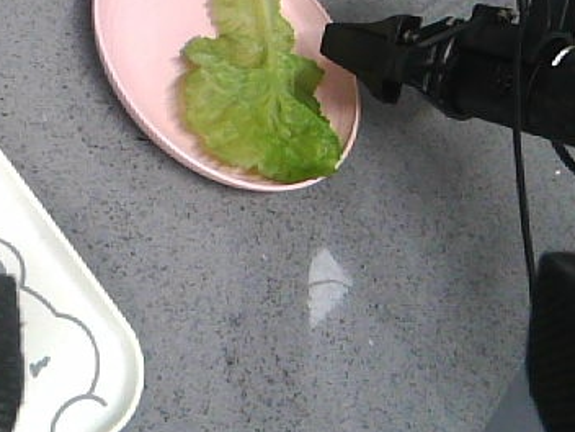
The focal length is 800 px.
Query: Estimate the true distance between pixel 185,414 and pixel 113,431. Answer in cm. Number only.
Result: 4.6
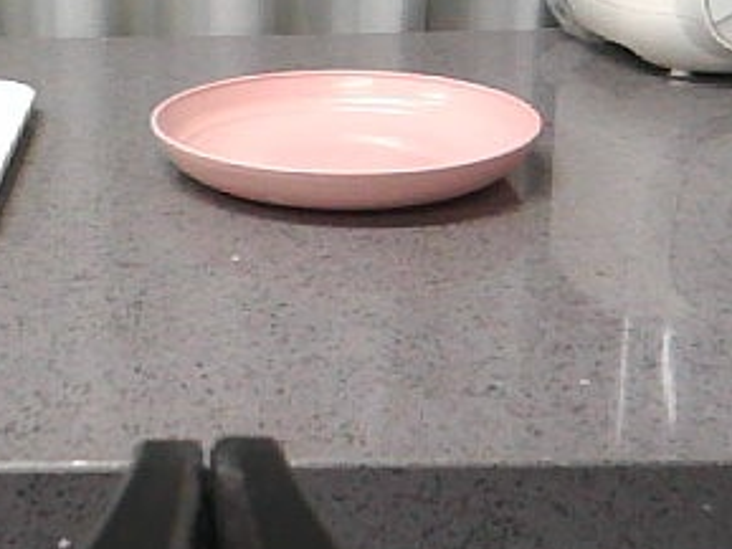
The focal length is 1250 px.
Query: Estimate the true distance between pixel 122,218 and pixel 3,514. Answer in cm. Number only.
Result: 22.2
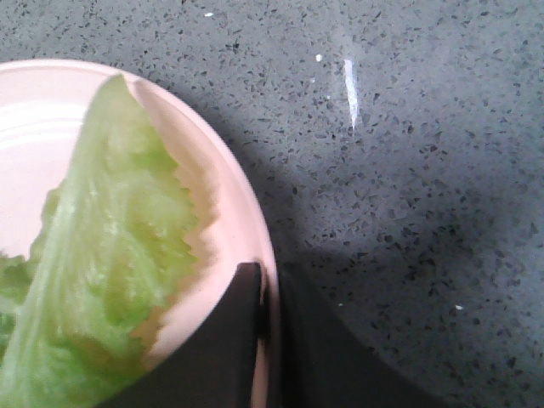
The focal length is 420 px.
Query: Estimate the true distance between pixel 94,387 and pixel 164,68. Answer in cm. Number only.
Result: 12.8
